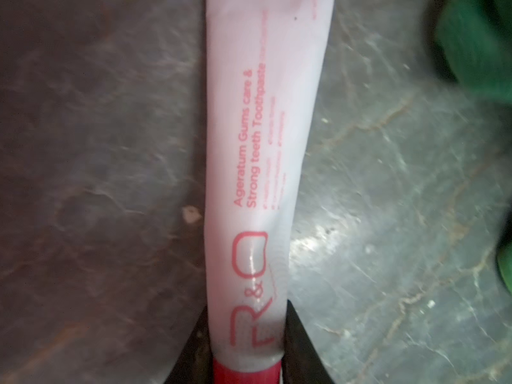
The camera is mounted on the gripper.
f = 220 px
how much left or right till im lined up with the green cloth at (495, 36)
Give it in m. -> right: 0.10m
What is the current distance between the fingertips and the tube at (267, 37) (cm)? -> approximately 11cm
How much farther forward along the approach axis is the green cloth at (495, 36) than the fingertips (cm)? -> approximately 4cm
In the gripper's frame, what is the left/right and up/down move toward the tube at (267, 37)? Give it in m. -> right: 0.01m, up: 0.10m
